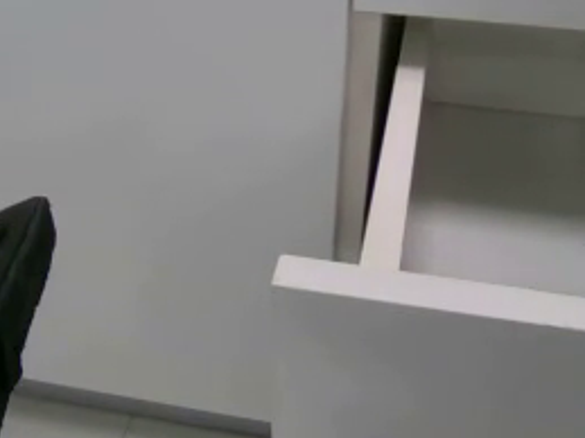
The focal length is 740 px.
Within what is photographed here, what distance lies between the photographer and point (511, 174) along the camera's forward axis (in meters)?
0.614

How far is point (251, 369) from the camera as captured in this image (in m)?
0.664

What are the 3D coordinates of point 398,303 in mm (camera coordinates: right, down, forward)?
(35, 29, 249)

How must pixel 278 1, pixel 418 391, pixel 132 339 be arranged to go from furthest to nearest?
1. pixel 132 339
2. pixel 278 1
3. pixel 418 391

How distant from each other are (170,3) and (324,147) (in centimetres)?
13.7

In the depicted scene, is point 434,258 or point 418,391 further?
point 434,258

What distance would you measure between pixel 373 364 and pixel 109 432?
2.023 ft

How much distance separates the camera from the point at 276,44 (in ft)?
1.553

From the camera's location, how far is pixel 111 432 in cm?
81.1

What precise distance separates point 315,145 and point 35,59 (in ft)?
0.658

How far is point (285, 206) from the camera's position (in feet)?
1.797

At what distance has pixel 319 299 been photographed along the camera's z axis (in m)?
0.256

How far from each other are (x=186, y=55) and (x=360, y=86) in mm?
115

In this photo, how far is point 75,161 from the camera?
0.559 m

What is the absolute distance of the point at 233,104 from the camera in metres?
0.506

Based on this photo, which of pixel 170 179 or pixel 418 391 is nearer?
pixel 418 391

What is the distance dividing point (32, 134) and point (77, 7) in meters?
0.114

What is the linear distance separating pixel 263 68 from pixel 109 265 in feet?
0.758

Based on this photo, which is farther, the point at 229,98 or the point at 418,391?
the point at 229,98

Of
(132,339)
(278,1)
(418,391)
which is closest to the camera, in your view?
(418,391)

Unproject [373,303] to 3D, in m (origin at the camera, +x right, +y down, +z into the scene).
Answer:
(0.027, 0.029, 0.251)

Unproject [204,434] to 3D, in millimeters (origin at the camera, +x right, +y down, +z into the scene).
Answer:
(-98, 239, 810)

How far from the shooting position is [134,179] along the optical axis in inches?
22.00
